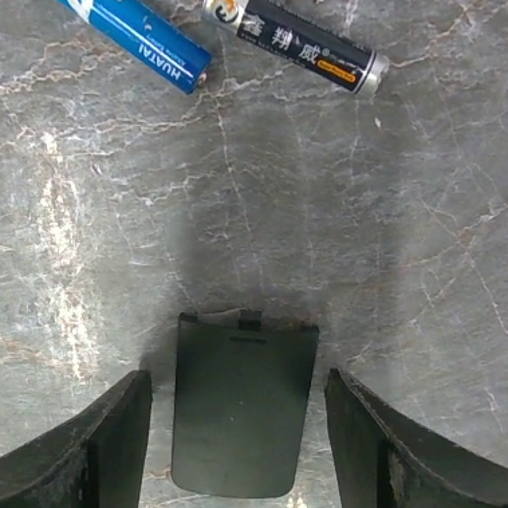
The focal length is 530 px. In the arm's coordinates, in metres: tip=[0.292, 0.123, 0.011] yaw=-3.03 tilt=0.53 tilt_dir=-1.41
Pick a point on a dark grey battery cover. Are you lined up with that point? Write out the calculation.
Dark grey battery cover: at (244, 374)
Where the gripper would land: (236, 382)
Offset right in the picture ≈ 0.002 m
Offset up in the picture ≈ 0.005 m
Picture right, in the arm's axes = (cos(yaw), sin(yaw)) = (cos(-3.03), sin(-3.03)) = (-0.994, -0.111)
Picture up, in the arm's axes = (-sin(yaw), cos(yaw)) = (0.111, -0.994)
Move = offset right × picture right + offset up × picture up = 0.002 × (-0.994, -0.111) + 0.005 × (0.111, -0.994) = (-0.001, -0.005) m
Target = tip + move = (0.292, 0.123) + (-0.001, -0.005) = (0.291, 0.118) m
Length of the move = √((-0.001)² + (-0.005)²) = 0.005 m
Lined up (within 0.02 m)? 0.005 < 0.02, so yes
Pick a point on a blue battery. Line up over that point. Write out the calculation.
Blue battery: at (119, 16)
Where the gripper would land: (236, 382)
Offset right in the picture ≈ -0.024 m
Offset up in the picture ≈ 0.090 m
Picture right, in the arm's axes = (cos(yaw), sin(yaw)) = (cos(-3.03), sin(-3.03)) = (-0.994, -0.111)
Picture up, in the arm's axes = (-sin(yaw), cos(yaw)) = (0.111, -0.994)
Move = offset right × picture right + offset up × picture up = -0.024 × (-0.994, -0.111) + 0.090 × (0.111, -0.994) = (0.034, -0.087) m
Target = tip + move = (0.292, 0.123) + (0.034, -0.087) = (0.326, 0.036) m
Length of the move = √(0.034² + (-0.087)²) = 0.093 m
Lined up already (within 0.02 m)? 0.093 ≥ 0.02, so no
